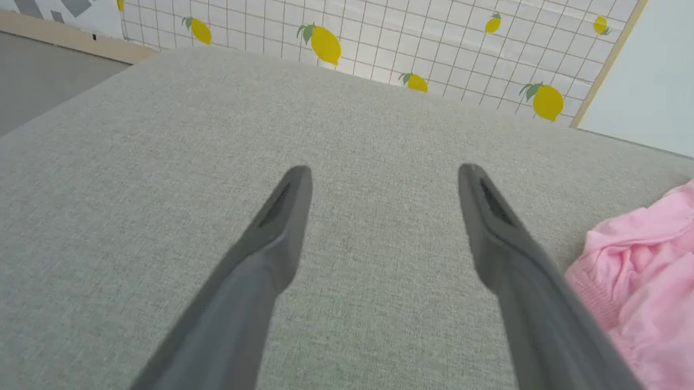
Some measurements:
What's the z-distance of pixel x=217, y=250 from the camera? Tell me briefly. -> The camera is 0.227m from pixel x=217, y=250.
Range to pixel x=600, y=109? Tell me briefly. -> Somewhere near 1.015m.
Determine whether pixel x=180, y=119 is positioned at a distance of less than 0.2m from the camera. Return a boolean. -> False
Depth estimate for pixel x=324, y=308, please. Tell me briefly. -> The camera is 0.210m from pixel x=324, y=308.
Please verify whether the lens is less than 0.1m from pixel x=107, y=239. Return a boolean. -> False
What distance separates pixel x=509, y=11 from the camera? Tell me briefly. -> Somewhere near 0.780m.
